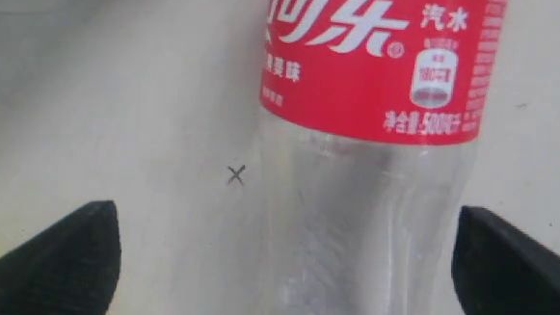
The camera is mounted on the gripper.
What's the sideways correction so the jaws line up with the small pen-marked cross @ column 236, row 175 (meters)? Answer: 0.02 left
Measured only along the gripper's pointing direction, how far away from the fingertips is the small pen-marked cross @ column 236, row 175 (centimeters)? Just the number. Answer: 6
